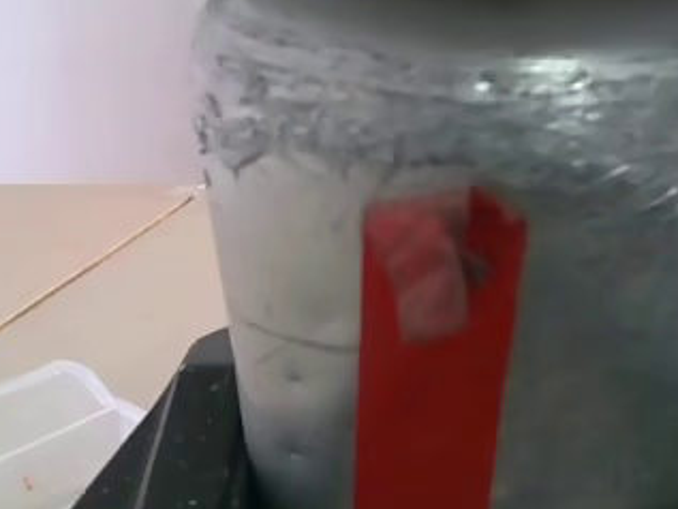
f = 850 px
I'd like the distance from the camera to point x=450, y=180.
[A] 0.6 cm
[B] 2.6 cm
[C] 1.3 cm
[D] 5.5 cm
[D] 5.5 cm
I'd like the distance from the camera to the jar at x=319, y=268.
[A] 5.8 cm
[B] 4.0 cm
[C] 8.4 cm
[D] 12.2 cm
[A] 5.8 cm
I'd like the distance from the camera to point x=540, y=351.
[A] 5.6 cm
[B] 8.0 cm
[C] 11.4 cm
[A] 5.6 cm
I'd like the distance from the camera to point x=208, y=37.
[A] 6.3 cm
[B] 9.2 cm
[A] 6.3 cm
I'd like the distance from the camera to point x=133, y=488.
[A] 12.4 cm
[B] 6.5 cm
[B] 6.5 cm
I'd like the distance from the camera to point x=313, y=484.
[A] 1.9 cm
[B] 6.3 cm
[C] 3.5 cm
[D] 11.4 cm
[B] 6.3 cm
